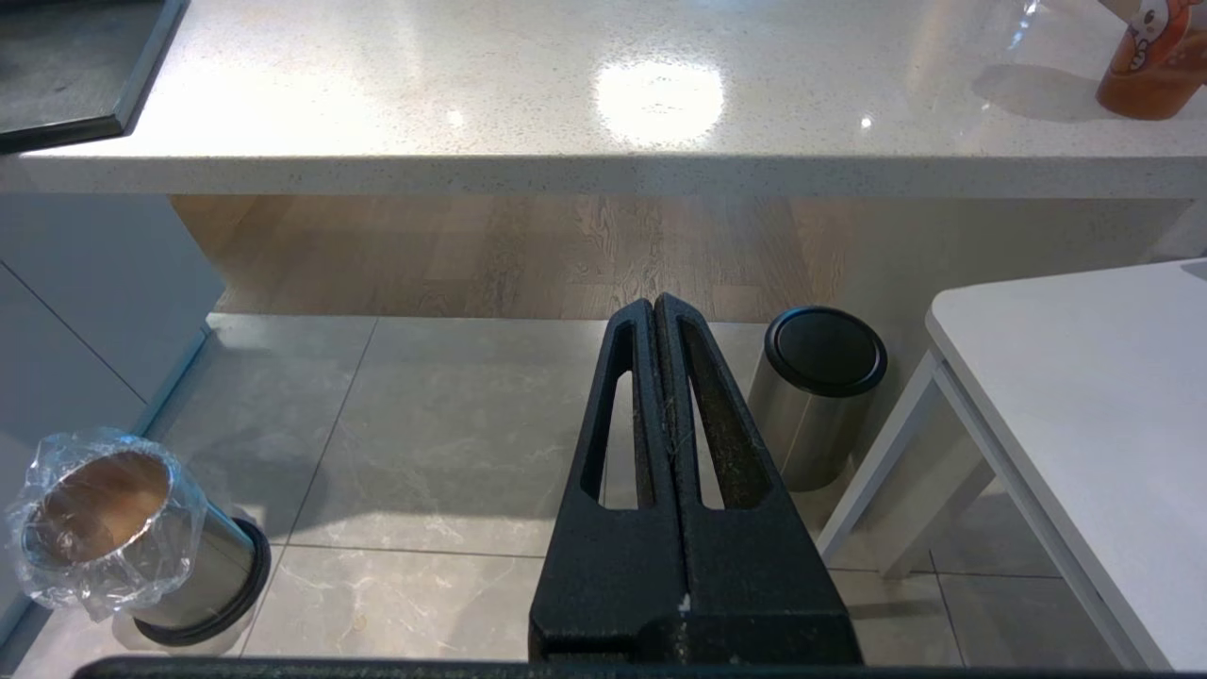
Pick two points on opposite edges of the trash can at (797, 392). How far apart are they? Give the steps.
Actual size ≈ 19.5 cm
Opposite edges: (755, 375), (863, 420)
Size in pixels = √((863 - 755)² + (420 - 375)²) = 117 px
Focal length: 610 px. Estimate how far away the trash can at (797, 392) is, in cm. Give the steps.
Depth = focal length · actual size / size in pixels = 610 · 19.5 / 117 = 101.7 cm
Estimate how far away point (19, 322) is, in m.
0.967
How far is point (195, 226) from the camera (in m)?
1.751
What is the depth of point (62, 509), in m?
0.902
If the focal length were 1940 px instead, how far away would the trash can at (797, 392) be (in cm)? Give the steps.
Depth = focal length · actual size / size in pixels = 1940 · 19.5 / 117 = 323.3 cm
